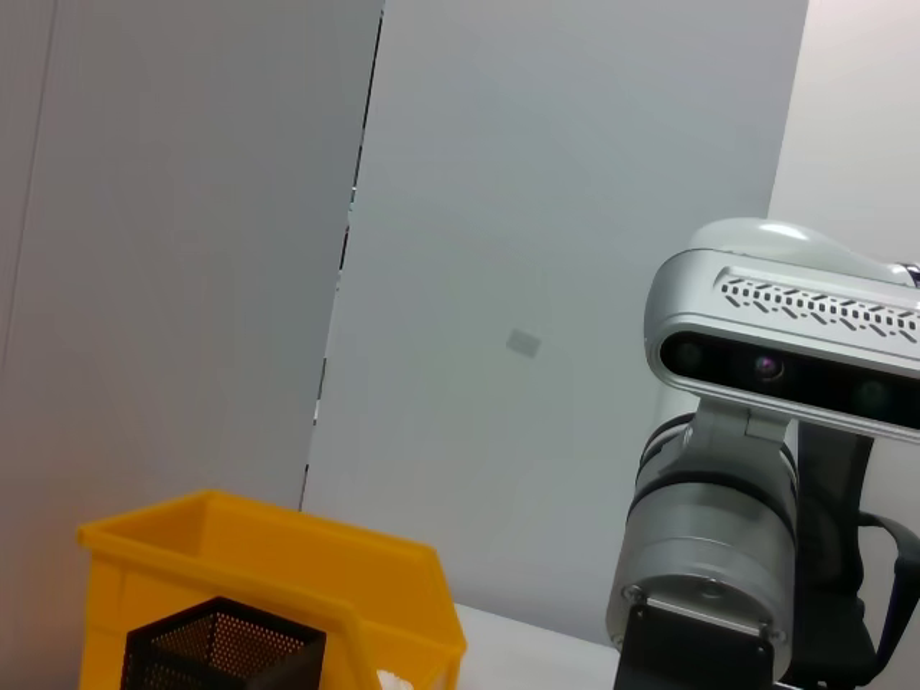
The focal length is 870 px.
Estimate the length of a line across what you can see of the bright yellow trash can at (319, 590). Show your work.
Actual size: about 22.3 cm
Opposite edges: (89, 590), (447, 590)
Size in the image = 447 - 89 = 358 px
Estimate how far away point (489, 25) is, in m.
0.84
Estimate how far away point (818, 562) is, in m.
2.12
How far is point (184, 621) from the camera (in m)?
0.46
